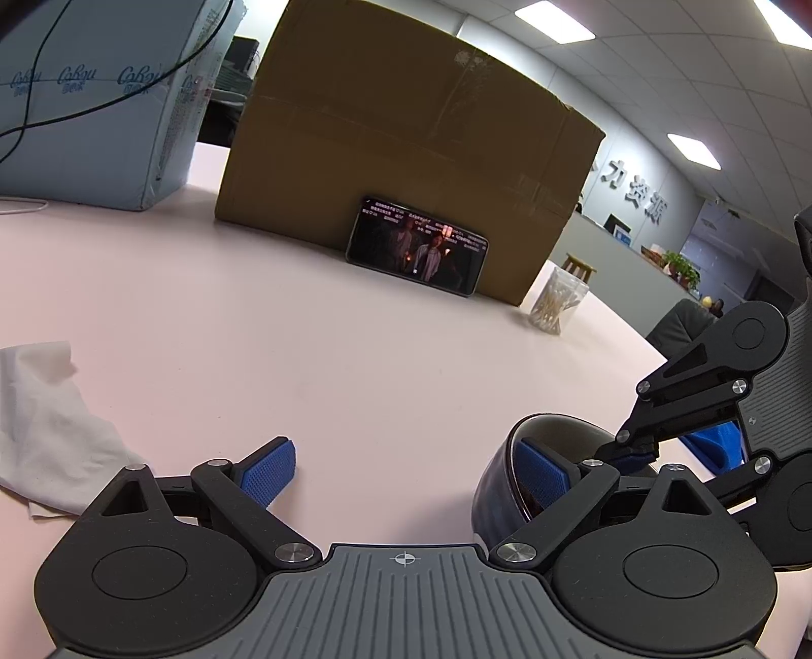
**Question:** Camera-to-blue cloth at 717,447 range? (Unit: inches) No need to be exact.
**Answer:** about 12 inches

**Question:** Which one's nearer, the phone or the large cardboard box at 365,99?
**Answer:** the large cardboard box

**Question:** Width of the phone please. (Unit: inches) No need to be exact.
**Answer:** about 3 inches

